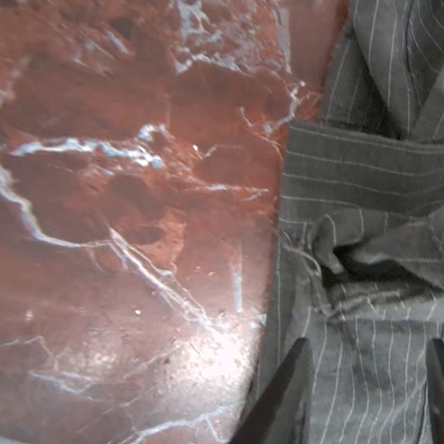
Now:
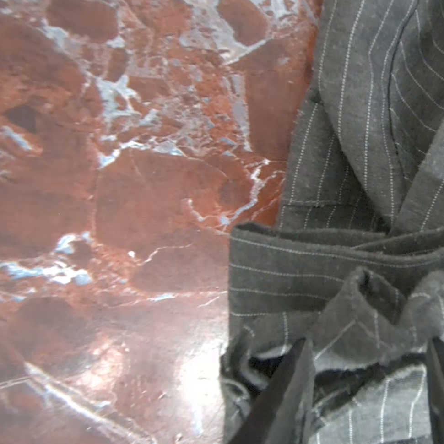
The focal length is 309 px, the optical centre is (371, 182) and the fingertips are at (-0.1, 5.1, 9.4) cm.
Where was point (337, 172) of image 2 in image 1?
[364, 98]
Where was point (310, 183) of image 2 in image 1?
[343, 103]
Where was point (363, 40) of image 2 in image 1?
out of view
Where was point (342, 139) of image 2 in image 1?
[371, 64]
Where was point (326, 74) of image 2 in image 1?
[360, 12]
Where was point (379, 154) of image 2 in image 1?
[400, 78]
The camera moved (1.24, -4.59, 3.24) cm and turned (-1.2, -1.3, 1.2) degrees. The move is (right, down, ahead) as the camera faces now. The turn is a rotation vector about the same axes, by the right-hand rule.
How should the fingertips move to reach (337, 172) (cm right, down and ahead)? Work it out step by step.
Match in image 1: (364, 98)
Lens distortion: small
Without the rotation = (364, 98) rotated by (1.2, 1.3, -1.2) degrees = (369, 91)
Parallax in y = 91 - 172 = -81 px
Pixels from centre = 91 - 182 = -91 px
Depth = (focal length * move down - pixels from centre * move ahead) / parallax = (309 * (-4.59) - (-91) * 3.24) / (-81) = (-1418.31 - (-294.84)) / (-81) = -1123.47 / (-81) = 13.9 cm
Right of the camera = (x - centre x) * depth / focal length = (337 - 371) * 13.9 / 309 = -1.5 cm
Down from the camera = (y - centre y) * depth / focal length = (172 - 182) * 13.9 / 309 = -0.4 cm
From the fingertips = (right, down, depth) - fingertips = (-1.5, -0.4, 13.9) - (-0.1, 5.1, 9.4) = (-1.4, -5.5, 4.5) cm
If I closed now, would that point be between the fingertips? no
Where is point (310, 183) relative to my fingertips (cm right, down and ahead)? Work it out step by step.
Match in image 1: (343, 103)
Lens distortion: small
Without the rotation = (343, 103) rotated by (1.2, 1.3, -1.2) degrees = (348, 97)
Parallax in y = 97 - 183 = -86 px
Pixels from centre = 97 - 182 = -85 px
Depth = (focal length * move down - pixels from centre * move ahead) / parallax = (309 * (-4.59) - (-85) * 3.24) / (-86) = (-1418.31 - (-275.4)) / (-86) = -1142.91 / (-86) = 13.3 cm
Right of the camera = (x - centre x) * depth / focal length = (310 - 371) * 13.3 / 309 = -2.6 cm
Down from the camera = (y - centre y) * depth / focal length = (183 - 182) * 13.3 / 309 = 0.0 cm
From the fingertips = (right, down, depth) - fingertips = (-2.6, 0.0, 13.3) - (-0.1, 5.1, 9.4) = (-2.5, -5.1, 3.9) cm
If I closed now, would that point be between the fingertips? no
